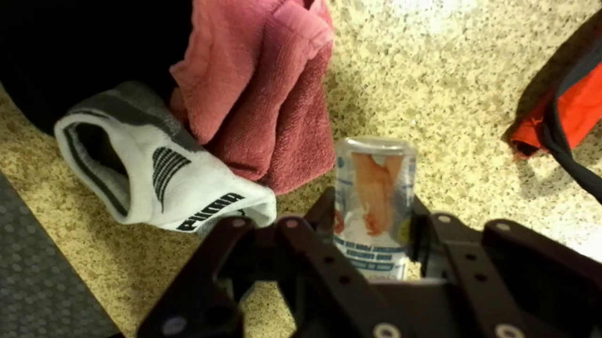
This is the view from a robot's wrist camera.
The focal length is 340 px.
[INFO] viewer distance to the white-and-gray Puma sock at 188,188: 21 cm.
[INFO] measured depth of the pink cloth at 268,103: 22 cm.
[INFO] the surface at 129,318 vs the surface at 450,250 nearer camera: The surface at 450,250.
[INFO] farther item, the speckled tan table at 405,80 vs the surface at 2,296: The surface at 2,296.
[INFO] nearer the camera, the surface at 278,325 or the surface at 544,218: The surface at 544,218.
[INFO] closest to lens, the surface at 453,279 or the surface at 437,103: The surface at 453,279.
